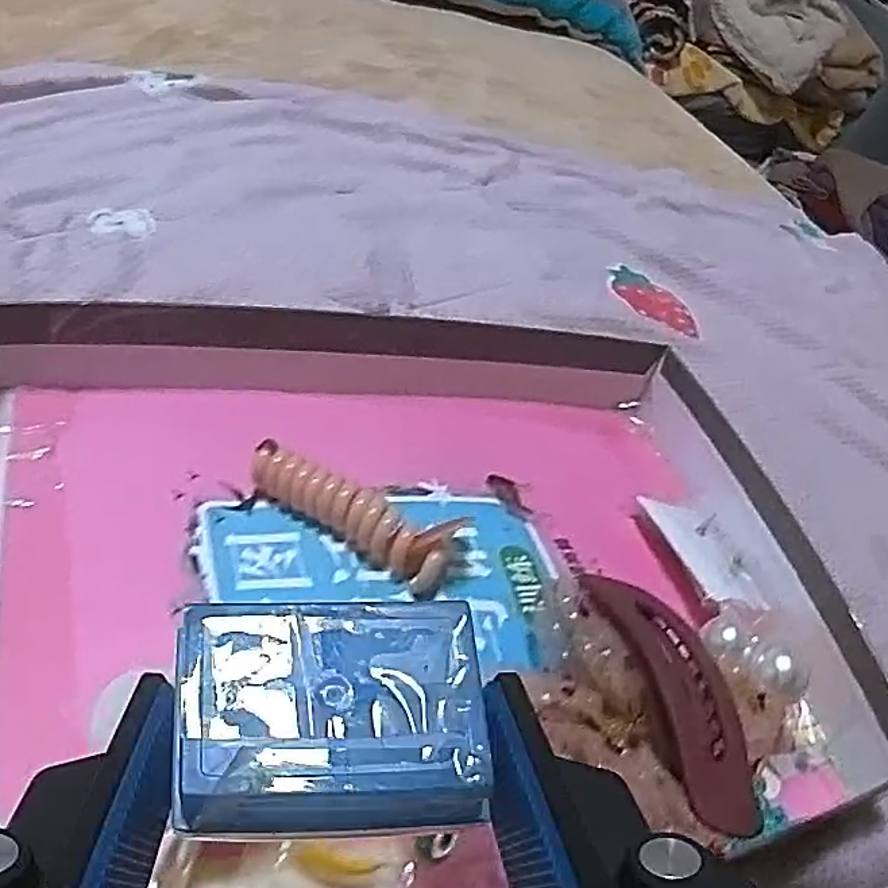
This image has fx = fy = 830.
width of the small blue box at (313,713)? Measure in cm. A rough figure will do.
4
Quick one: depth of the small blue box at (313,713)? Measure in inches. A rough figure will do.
4
